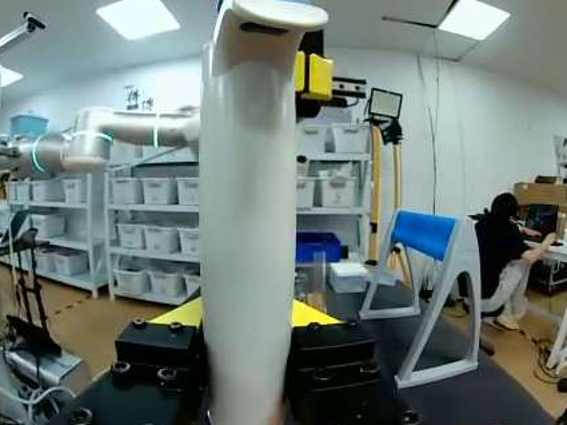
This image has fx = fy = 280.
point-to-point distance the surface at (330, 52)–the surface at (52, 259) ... 12.8ft
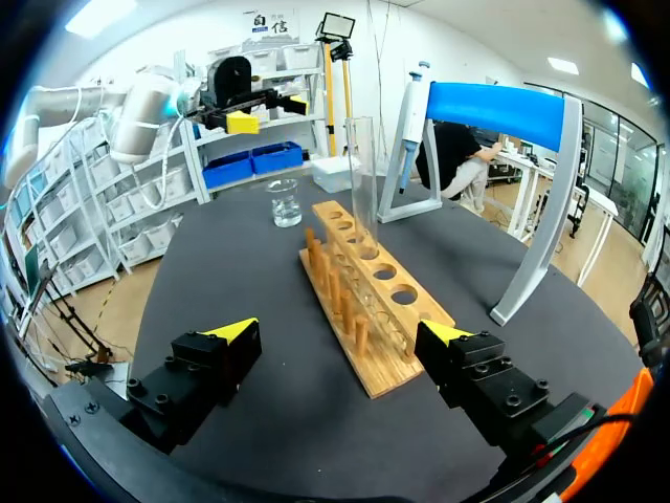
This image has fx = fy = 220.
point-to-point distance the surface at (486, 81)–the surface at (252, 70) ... 12.7ft
